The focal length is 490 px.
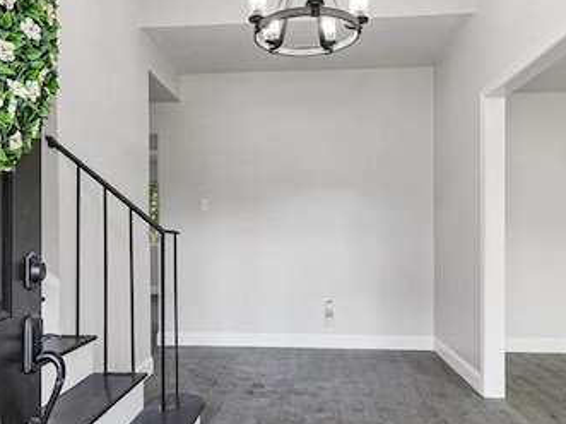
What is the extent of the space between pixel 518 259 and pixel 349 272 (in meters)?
1.69

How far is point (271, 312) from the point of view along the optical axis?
495cm

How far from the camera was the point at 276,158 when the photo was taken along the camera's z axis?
16.5ft

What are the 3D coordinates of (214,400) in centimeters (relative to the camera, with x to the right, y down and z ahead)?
(-48, 131, 335)

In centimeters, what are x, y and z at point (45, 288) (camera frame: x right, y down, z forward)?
(-116, 38, 236)

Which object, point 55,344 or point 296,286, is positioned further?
point 296,286

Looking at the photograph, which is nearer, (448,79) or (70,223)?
(70,223)

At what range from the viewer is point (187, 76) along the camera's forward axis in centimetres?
505

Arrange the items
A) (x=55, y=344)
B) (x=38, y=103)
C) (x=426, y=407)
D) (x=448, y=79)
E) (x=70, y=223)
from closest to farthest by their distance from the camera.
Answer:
(x=38, y=103) < (x=55, y=344) < (x=70, y=223) < (x=426, y=407) < (x=448, y=79)

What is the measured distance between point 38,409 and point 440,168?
13.5 feet

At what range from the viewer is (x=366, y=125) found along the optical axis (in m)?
4.97

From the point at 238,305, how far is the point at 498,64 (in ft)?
10.4

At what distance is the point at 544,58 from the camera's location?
2.68 meters

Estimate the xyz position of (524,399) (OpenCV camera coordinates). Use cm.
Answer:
(168, 132, 347)

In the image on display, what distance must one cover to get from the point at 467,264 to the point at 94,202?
108 inches

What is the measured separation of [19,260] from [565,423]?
327cm

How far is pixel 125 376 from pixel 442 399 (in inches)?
86.3

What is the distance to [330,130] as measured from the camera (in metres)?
5.01

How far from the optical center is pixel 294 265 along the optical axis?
4983mm

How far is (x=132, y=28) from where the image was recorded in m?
3.67

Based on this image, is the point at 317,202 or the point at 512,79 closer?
the point at 512,79

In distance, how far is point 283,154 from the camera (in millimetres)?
5036

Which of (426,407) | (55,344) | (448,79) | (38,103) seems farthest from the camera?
(448,79)
